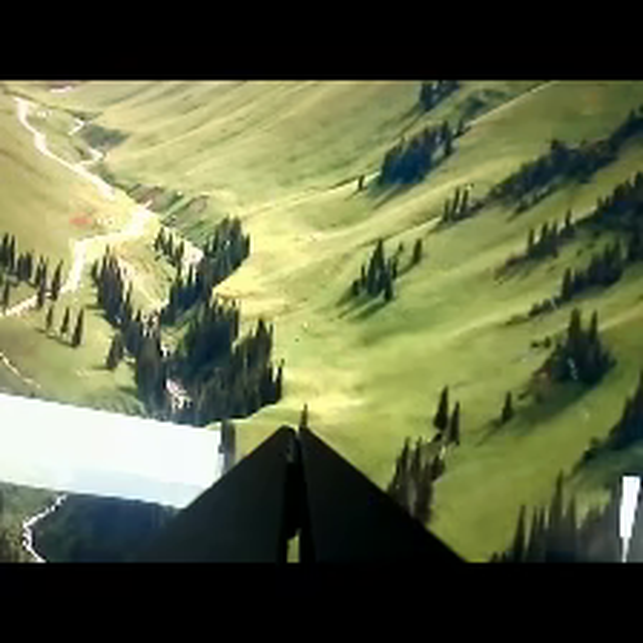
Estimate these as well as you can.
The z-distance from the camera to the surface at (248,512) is 11.5 cm.
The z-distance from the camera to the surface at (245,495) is 12.2 cm.
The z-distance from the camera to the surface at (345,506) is 11.7 cm.
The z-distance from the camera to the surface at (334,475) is 13.3 cm.
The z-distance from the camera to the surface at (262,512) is 11.7 cm.
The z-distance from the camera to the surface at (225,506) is 11.7 cm.
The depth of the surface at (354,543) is 10.4 cm.
